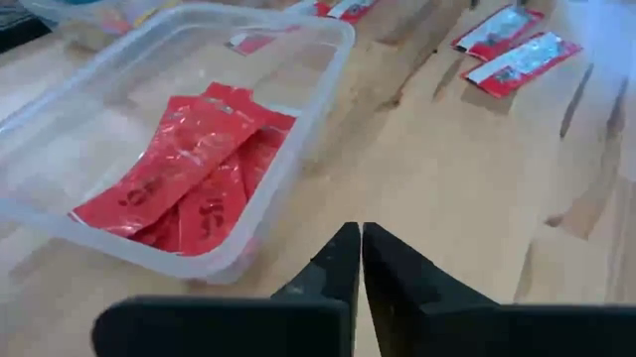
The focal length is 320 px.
How far is pixel (x=168, y=16) from me, looking through this camera? A rough figure will do. 11 inches
Give me the range from the camera to pixel (x=528, y=211). A rough figure will do. 9 inches
Range to pixel (x=103, y=288)? A rough figure will do. 8 inches
Ranking pixel (x=323, y=251) and pixel (x=27, y=302) by distance from the camera, which comes out farther? pixel (x=27, y=302)
What distance is pixel (x=91, y=24) from the camera at? A rough figure will do. 13 inches
How far from the camera would you say pixel (x=618, y=227) is? A rough figure will do. 9 inches
